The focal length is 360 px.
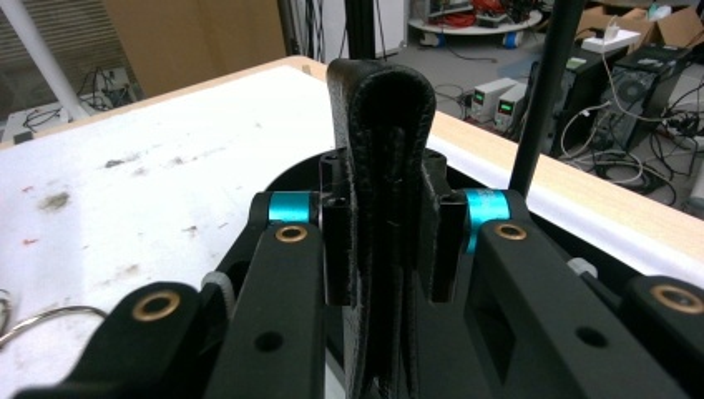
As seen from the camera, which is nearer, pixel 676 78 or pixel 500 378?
pixel 500 378

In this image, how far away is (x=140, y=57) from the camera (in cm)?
163.3

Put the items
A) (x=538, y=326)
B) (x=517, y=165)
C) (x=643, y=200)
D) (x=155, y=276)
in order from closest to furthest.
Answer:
(x=538, y=326), (x=517, y=165), (x=155, y=276), (x=643, y=200)

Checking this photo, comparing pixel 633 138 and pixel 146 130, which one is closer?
pixel 146 130

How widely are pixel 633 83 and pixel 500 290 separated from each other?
1.632m

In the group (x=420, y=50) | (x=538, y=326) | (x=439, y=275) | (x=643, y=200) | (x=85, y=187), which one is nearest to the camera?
(x=538, y=326)

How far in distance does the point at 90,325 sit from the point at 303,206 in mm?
222

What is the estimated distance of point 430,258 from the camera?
88mm

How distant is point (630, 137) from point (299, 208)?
1667mm

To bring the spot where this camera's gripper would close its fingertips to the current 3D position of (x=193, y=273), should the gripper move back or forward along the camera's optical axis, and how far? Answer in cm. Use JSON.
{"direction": "forward", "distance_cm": 14.2}

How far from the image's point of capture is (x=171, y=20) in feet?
5.277

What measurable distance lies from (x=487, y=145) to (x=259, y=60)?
175.9 cm

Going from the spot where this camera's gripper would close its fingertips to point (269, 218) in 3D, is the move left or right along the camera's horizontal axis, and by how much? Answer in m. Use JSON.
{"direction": "left", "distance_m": 0.029}

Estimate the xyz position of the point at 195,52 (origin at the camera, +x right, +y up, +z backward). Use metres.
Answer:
(-0.751, 0.702, -1.720)

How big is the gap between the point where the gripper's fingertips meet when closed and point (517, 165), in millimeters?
128

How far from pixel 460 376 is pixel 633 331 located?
0.470 feet

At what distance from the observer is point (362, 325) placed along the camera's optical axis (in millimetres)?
97

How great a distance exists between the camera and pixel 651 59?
1315mm

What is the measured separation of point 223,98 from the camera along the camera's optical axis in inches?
19.96

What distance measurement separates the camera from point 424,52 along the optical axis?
264.9 cm

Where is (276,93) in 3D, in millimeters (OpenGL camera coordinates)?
(-106, 148, -507)

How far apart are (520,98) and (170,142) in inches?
59.38

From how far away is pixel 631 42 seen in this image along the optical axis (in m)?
1.398

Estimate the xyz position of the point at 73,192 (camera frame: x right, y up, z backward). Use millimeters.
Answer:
(-270, 7, -348)

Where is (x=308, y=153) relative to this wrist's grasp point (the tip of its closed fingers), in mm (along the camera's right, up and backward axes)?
(-54, 53, -258)

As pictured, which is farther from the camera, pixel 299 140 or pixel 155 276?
pixel 299 140

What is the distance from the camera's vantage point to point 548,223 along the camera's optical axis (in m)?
0.224
